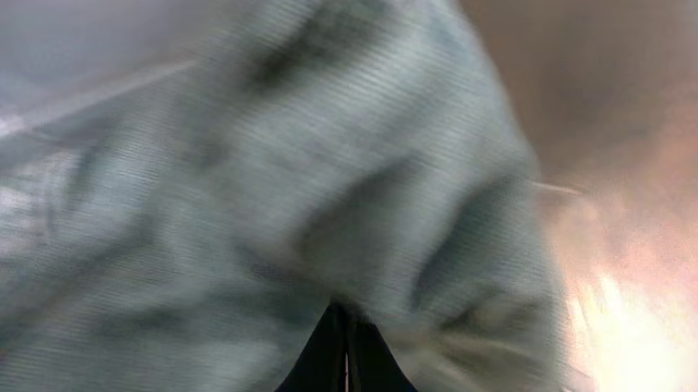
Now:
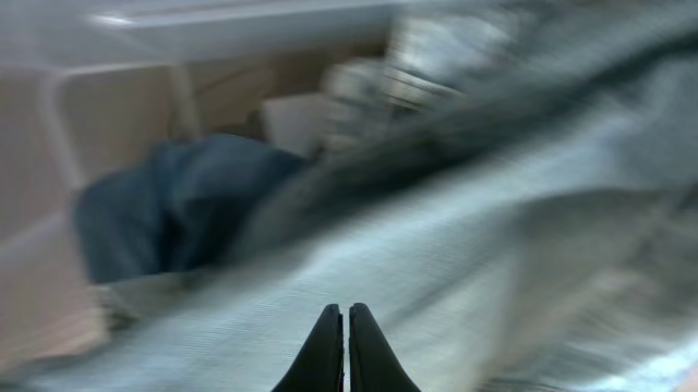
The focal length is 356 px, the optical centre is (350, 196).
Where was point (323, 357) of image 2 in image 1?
on the gripper
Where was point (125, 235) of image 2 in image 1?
out of view
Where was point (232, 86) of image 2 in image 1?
out of view
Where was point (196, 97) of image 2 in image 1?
out of view
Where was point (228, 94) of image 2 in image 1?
out of view
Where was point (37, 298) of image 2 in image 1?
out of view
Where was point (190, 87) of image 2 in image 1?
out of view
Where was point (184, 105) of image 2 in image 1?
out of view
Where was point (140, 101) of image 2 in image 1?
out of view
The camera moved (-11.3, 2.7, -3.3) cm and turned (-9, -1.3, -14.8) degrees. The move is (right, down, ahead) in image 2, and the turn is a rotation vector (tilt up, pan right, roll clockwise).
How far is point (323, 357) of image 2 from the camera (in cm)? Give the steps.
In image 1: it moves with the camera, so can't triangulate
Depth ≈ 6.5 cm
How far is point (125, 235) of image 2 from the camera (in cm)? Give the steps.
In image 1: out of view, so can't triangulate
Depth ≈ 16.7 cm
